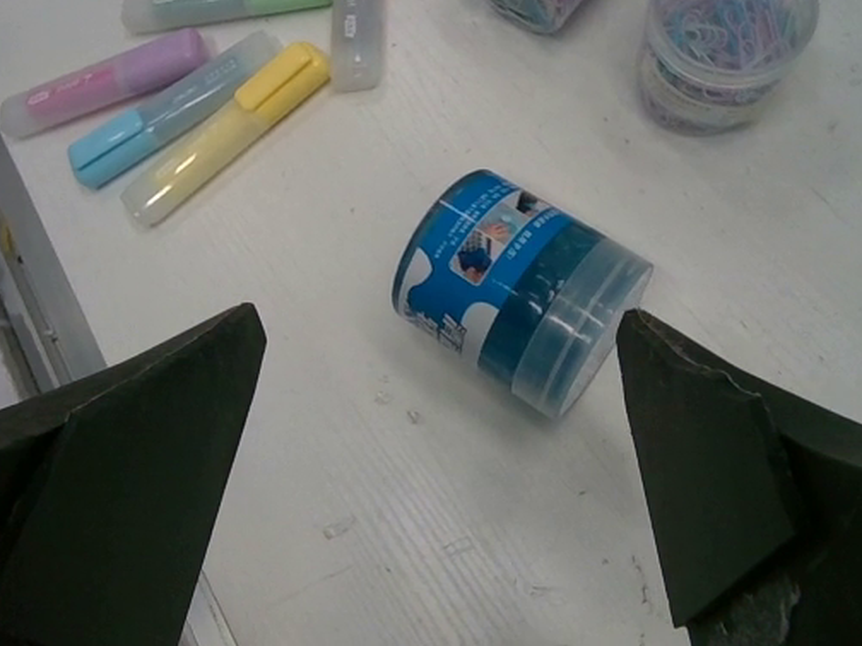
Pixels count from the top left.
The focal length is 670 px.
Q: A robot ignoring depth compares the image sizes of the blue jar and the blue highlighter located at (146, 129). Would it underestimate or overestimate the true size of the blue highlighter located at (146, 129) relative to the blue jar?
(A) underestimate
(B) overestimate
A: (A) underestimate
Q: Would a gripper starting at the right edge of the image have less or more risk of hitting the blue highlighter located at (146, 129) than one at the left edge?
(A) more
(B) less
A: (B) less
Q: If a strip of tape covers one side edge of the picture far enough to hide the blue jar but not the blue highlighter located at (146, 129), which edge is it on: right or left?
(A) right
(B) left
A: (A) right
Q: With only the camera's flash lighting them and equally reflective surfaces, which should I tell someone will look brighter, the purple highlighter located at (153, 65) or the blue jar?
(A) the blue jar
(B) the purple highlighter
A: (A) the blue jar
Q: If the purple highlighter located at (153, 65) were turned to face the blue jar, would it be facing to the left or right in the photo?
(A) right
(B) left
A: (A) right
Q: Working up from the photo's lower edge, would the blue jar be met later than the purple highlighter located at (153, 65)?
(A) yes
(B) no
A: (B) no
